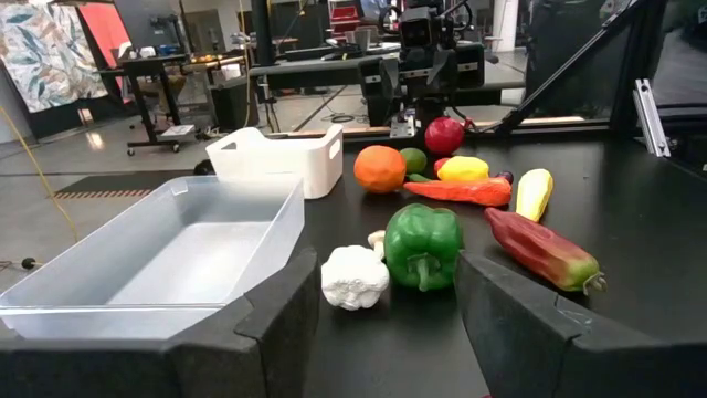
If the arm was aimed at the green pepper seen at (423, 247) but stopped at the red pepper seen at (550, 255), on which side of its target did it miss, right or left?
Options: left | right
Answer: right
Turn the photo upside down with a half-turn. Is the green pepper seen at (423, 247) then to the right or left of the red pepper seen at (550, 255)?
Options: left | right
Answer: right
